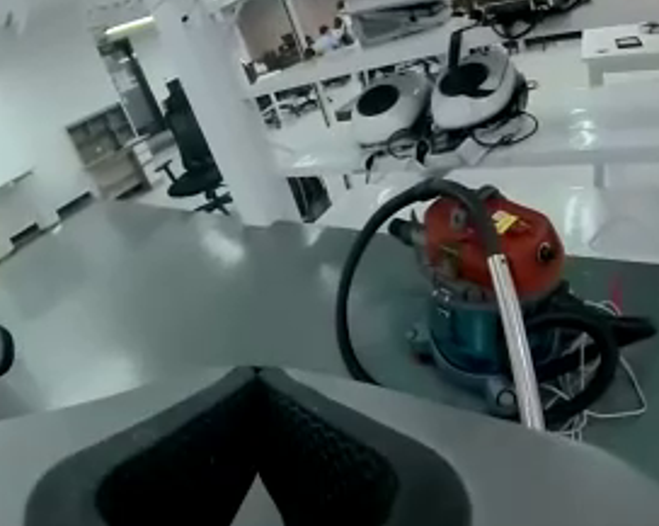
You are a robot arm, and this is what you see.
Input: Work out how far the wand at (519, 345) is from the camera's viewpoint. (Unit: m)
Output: 0.58 meters.
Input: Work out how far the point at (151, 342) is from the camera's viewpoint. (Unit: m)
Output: 1.46 meters.
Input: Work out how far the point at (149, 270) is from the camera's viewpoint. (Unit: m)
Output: 2.02 meters.
